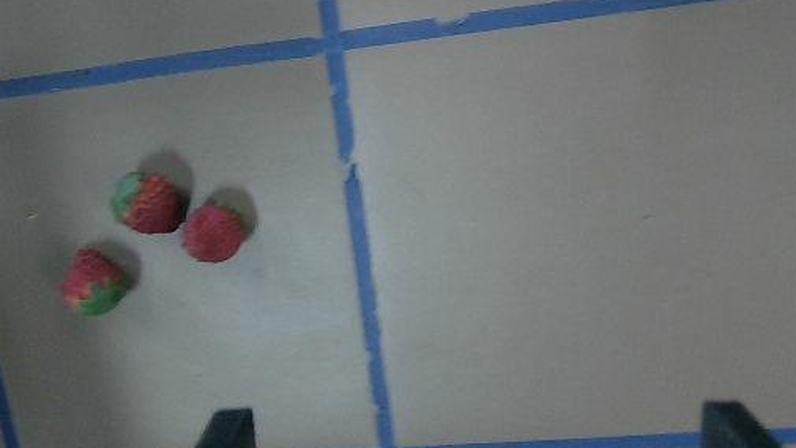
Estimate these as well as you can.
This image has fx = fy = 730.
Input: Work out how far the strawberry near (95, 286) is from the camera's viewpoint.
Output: Looks like 394 mm.
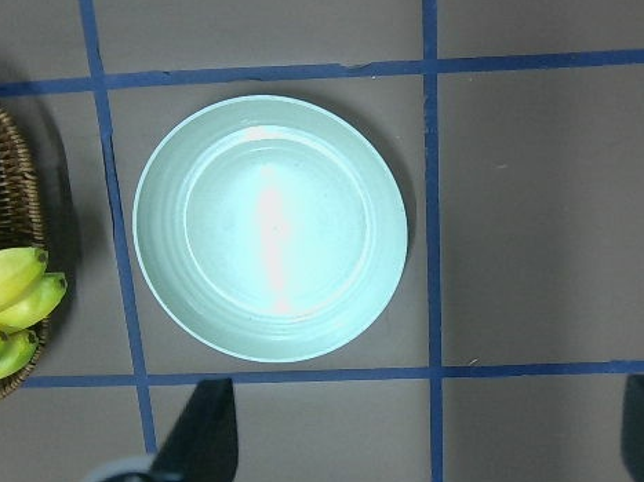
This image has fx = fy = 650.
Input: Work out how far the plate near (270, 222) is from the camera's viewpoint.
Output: Looks like 478 mm.
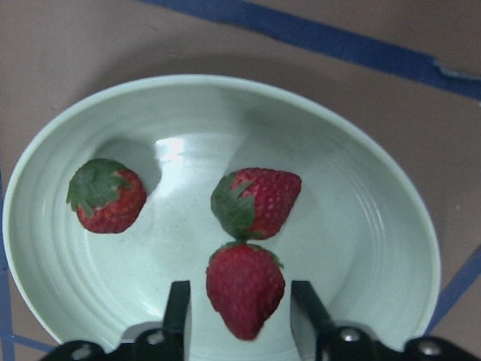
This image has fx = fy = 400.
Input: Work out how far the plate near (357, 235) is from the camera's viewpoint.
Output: Looks like 176 mm.
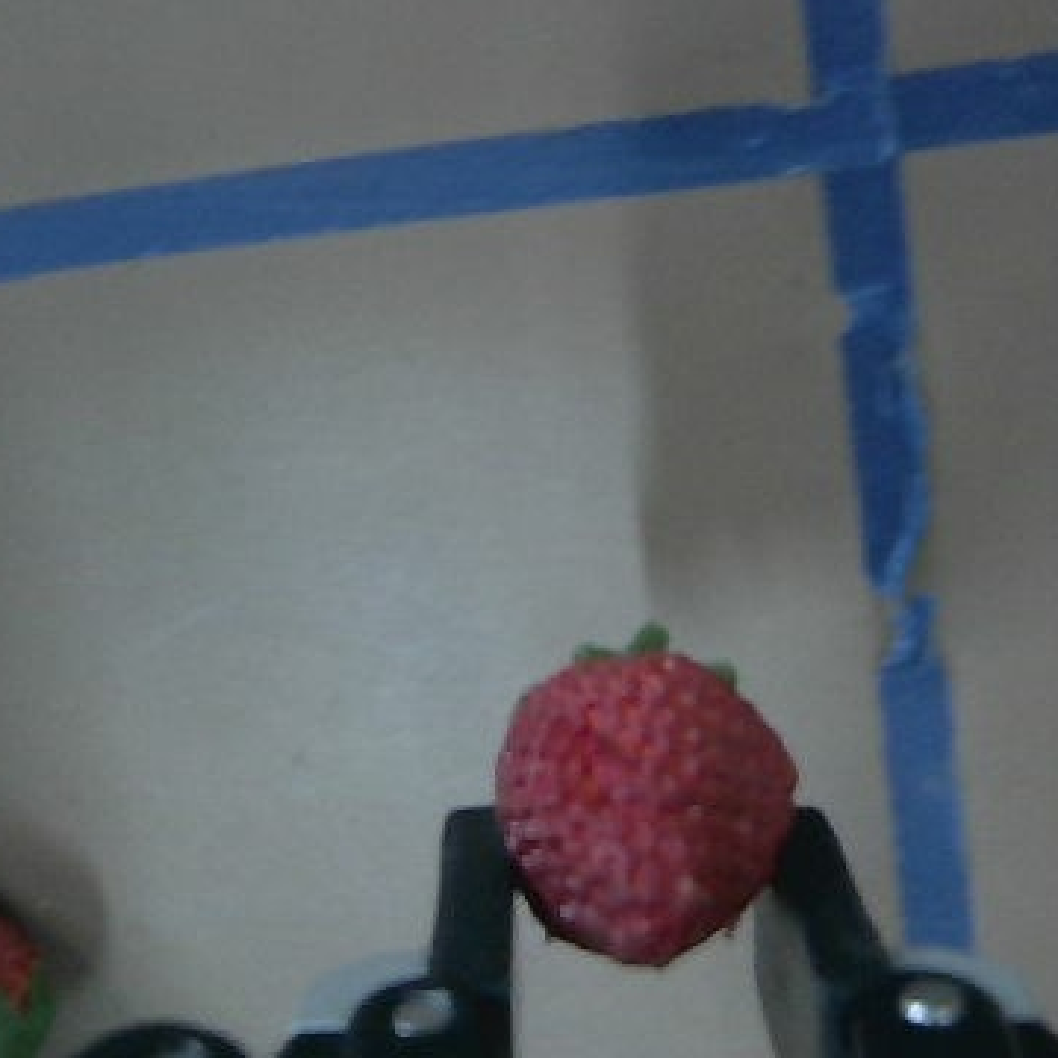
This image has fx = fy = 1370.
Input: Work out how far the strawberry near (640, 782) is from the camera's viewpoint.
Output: Looks like 141 mm.
